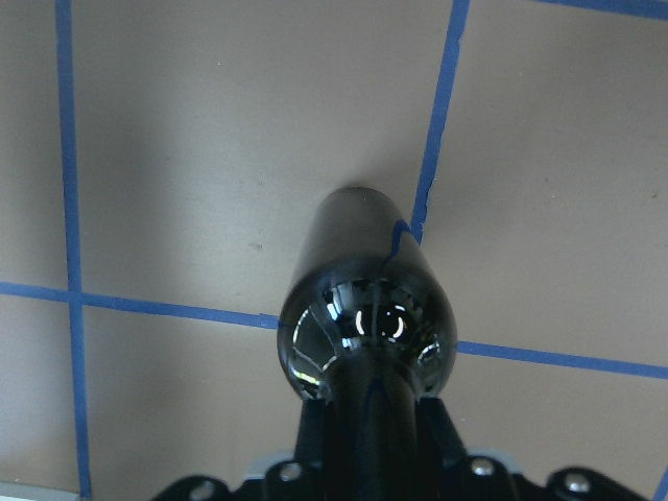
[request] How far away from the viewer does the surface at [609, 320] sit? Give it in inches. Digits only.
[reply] 14
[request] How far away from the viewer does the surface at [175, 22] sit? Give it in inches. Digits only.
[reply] 12
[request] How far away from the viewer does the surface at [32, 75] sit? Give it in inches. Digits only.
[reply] 12
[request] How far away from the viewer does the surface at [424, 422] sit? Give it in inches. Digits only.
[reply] 6
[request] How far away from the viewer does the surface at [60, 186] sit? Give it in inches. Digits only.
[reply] 13
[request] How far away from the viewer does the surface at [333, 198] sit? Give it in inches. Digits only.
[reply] 12
